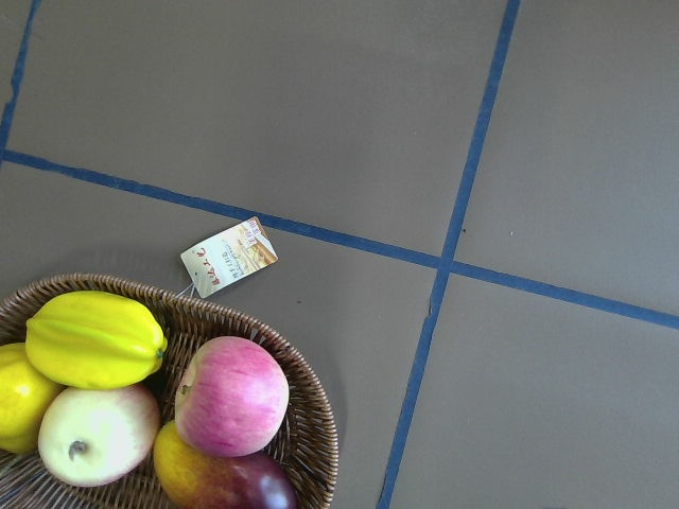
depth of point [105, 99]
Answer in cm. about 42.5 cm
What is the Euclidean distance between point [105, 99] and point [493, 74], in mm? about 331 mm
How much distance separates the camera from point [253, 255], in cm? about 41.2 cm
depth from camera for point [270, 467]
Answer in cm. about 36.6 cm
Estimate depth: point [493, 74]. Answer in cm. about 40.4 cm
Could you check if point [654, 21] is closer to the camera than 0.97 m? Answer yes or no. yes
